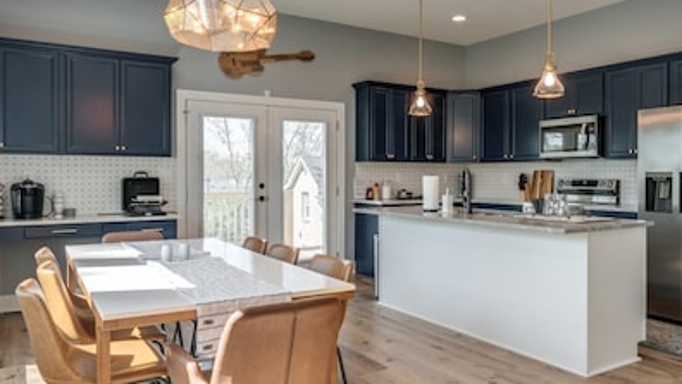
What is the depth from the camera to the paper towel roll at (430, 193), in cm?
503.9
